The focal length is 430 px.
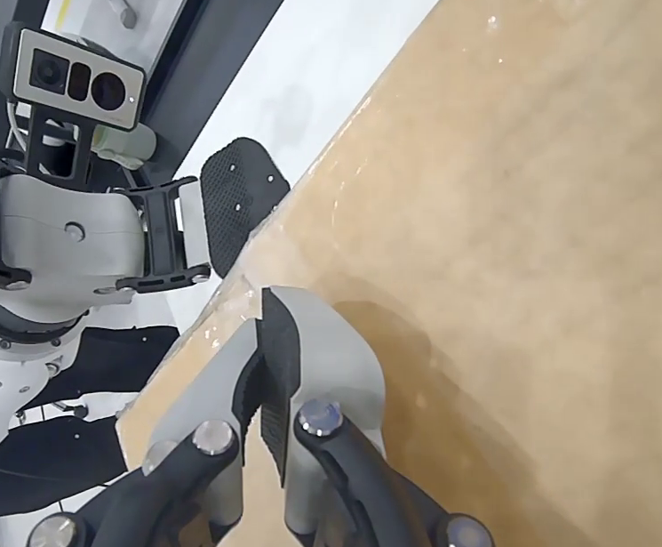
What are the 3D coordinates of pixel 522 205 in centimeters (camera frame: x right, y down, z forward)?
(4.3, -1.5, 10.4)

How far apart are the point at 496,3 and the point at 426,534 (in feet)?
0.378

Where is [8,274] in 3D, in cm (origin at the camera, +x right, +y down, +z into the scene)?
(-11.4, 0.1, 14.0)

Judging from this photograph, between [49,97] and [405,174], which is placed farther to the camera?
[49,97]

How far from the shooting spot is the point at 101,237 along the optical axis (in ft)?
0.552

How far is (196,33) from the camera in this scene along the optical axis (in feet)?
2.577

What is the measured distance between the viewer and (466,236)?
11.0 cm

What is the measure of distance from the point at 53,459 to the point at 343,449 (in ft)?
2.702

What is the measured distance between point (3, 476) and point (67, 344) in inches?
21.02

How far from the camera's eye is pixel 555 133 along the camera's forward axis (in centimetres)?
10.1

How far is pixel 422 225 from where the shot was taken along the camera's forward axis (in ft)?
0.380

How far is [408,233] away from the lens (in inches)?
4.64

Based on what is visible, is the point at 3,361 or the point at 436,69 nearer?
the point at 436,69

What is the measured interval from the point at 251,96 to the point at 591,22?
33.5 centimetres

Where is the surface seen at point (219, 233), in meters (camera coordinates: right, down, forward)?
(-0.046, -0.014, 0.175)

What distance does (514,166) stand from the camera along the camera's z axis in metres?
0.105

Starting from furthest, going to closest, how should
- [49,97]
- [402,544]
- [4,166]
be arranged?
[49,97]
[4,166]
[402,544]

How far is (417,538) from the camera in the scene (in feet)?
0.211

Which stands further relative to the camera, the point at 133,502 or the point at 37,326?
the point at 37,326

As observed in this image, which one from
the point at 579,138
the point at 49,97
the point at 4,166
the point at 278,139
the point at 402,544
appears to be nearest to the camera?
the point at 402,544

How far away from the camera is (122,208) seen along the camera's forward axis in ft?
0.579

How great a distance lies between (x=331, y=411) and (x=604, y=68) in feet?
0.300

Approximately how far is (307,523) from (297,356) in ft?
0.107
